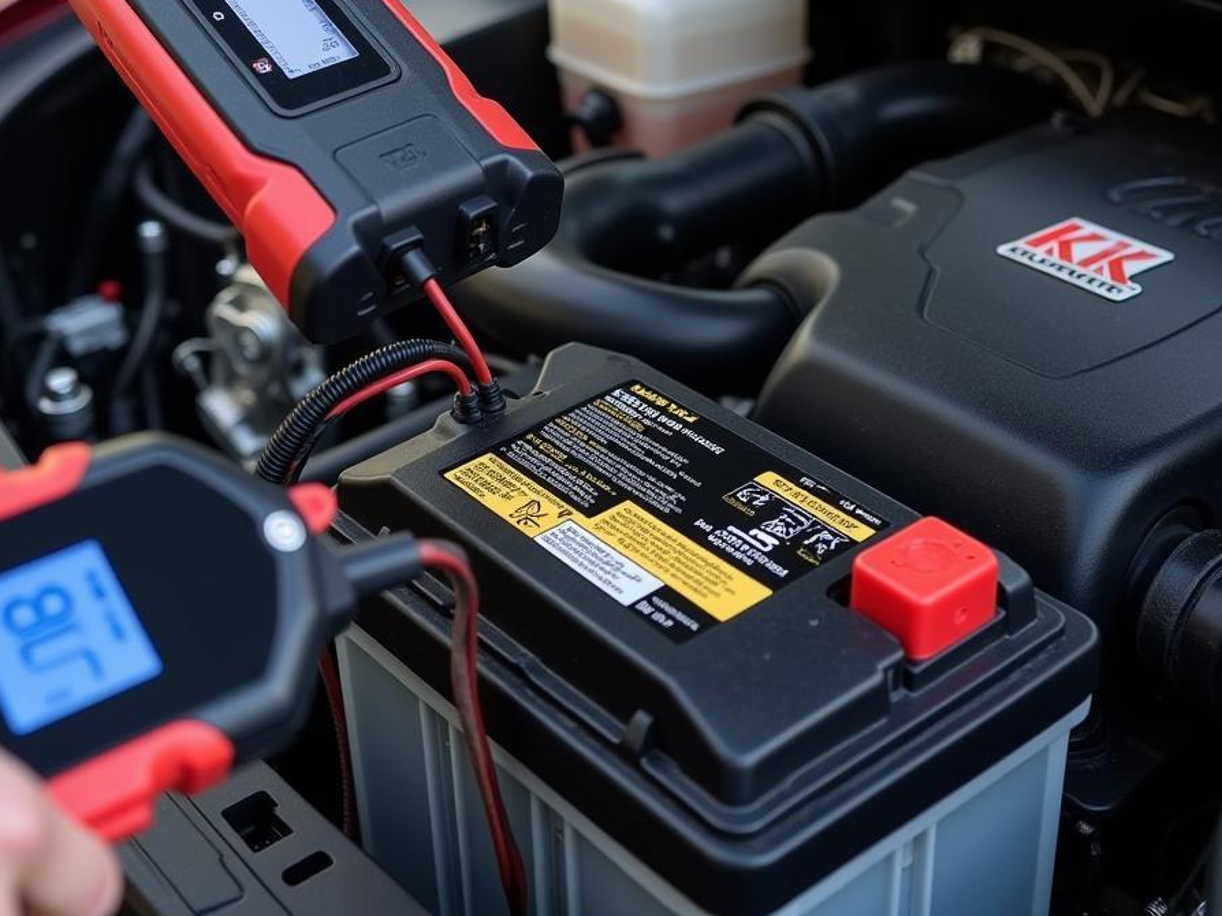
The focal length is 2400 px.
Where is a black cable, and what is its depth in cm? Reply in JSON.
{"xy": [336, 393], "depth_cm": 78.0}
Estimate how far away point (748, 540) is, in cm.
73.9
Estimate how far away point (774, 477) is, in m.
0.765
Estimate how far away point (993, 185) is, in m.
0.927
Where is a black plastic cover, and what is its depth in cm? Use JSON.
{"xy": [704, 630], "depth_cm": 70.7}
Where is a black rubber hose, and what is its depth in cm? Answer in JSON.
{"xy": [733, 209], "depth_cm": 101.6}
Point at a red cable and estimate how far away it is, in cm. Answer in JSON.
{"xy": [479, 738], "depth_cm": 72.0}
